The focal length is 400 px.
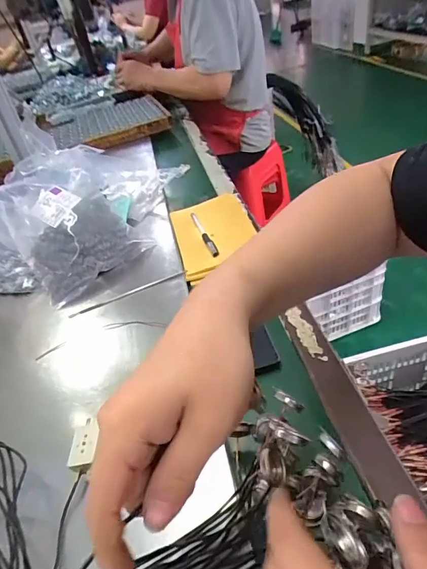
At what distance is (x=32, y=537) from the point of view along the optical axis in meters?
0.38

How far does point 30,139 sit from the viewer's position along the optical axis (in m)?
0.87

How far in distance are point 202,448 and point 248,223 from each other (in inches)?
21.18

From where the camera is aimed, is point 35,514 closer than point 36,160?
Yes

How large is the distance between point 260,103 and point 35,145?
1015 mm

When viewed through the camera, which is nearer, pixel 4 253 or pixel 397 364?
pixel 4 253

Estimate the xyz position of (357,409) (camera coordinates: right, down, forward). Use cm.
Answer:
(14.3, 12.4, 39.6)

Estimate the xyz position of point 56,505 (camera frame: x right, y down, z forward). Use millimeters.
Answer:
(-159, 224, 403)

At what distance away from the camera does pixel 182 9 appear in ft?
3.58

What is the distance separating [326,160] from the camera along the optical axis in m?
2.42

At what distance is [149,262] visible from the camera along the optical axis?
0.64 m

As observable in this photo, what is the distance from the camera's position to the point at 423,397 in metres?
0.88

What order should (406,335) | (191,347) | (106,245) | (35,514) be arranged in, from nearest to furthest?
(191,347) < (35,514) < (106,245) < (406,335)

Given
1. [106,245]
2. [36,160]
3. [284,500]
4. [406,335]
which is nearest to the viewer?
[284,500]

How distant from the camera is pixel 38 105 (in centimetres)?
180.6

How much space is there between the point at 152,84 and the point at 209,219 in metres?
1.15

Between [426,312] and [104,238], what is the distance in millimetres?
1291

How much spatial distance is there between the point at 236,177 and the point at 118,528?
176.1 centimetres

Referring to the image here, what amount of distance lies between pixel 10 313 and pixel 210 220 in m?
0.39

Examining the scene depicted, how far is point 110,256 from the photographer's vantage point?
0.62 meters

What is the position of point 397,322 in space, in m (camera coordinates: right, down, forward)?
(0.695, 0.144, 1.503)

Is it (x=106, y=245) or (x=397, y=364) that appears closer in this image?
(x=106, y=245)

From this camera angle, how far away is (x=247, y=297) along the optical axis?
24.2 cm
